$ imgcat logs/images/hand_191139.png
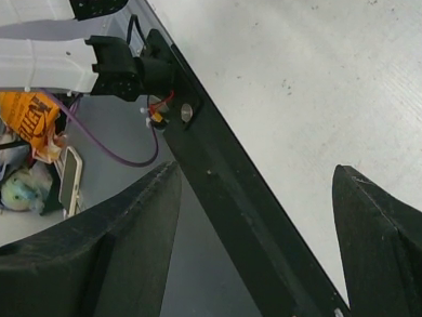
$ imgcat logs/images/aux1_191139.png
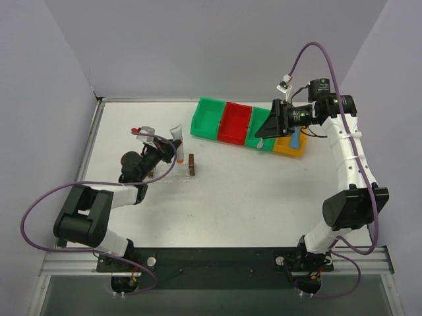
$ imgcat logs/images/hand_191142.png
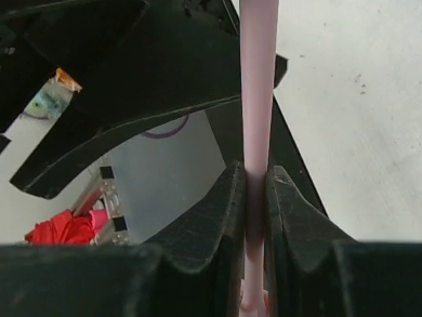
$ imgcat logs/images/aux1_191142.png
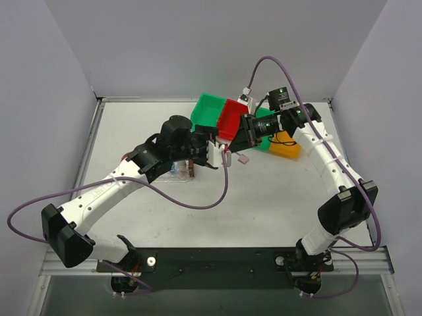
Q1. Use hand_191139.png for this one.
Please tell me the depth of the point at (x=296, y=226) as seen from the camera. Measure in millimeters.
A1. 538

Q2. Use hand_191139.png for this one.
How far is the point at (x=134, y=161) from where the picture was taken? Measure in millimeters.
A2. 863

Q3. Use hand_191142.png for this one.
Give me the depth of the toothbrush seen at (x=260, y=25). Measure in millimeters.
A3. 119

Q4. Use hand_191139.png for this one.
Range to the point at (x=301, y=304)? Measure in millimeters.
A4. 542

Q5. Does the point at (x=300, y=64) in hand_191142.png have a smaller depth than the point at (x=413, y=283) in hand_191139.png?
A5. No.

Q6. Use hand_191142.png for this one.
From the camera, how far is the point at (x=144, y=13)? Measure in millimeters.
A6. 195

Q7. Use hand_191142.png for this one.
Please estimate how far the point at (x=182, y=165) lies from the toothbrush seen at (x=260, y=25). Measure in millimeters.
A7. 616

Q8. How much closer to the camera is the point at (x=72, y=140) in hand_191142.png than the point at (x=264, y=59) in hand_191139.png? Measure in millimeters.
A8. 375

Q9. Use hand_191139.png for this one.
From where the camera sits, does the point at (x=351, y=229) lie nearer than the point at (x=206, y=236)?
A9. Yes.

